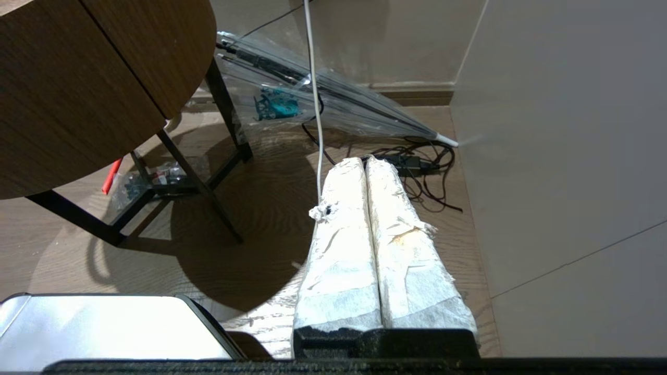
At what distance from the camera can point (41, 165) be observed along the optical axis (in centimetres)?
29.9

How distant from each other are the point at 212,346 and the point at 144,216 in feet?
1.558

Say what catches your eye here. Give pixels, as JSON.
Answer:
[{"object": "clear umbrella", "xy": [334, 98]}]

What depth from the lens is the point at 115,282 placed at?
2.292 ft

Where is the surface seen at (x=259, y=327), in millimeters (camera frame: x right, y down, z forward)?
(-148, 271, 657)

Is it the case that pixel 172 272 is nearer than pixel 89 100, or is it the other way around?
pixel 89 100

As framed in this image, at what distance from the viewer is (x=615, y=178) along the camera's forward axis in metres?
0.351

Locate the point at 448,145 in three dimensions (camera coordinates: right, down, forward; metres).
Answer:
(0.279, -0.107, 0.823)

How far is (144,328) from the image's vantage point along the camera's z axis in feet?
1.369

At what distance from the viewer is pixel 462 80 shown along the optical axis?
0.781 m

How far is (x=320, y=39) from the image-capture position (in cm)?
72.8

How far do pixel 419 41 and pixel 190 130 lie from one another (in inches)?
24.21

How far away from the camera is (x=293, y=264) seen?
2.351ft

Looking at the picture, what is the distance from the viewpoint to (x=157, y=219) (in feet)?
2.531

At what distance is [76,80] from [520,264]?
617 mm

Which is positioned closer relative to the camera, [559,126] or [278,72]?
[559,126]

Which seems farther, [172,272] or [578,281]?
[172,272]

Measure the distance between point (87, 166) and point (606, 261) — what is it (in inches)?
21.72
